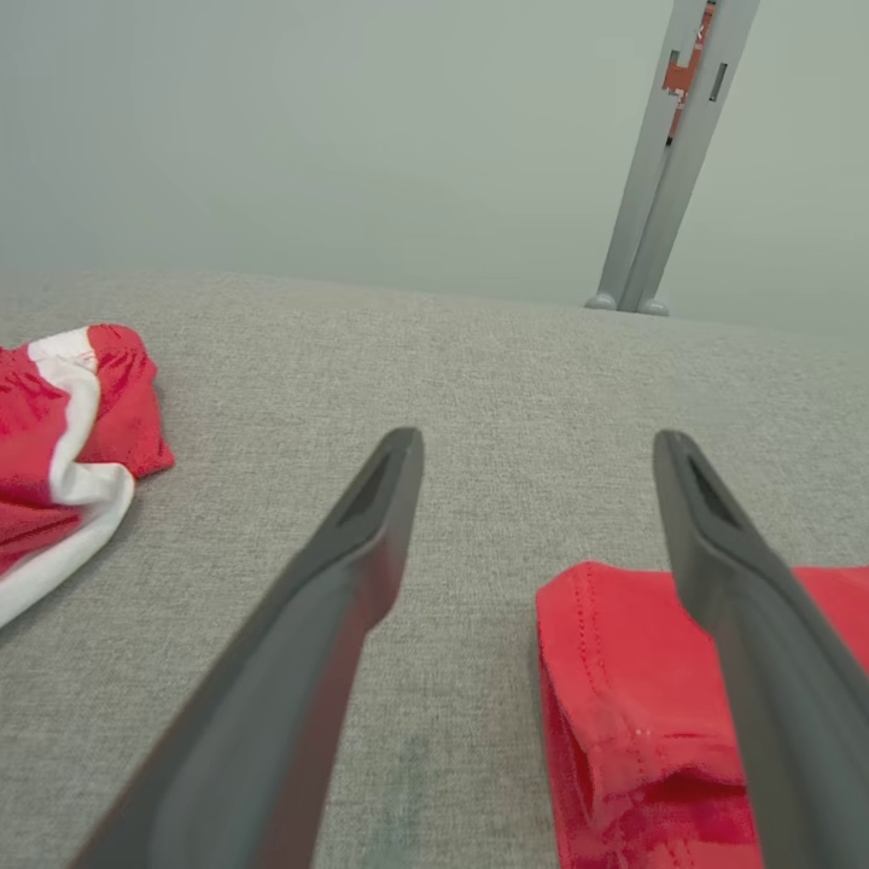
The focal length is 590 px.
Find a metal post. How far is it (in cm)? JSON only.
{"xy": [670, 157], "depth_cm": 62.4}
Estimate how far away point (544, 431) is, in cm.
27.5
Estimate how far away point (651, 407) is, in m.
0.31
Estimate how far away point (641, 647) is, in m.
0.16
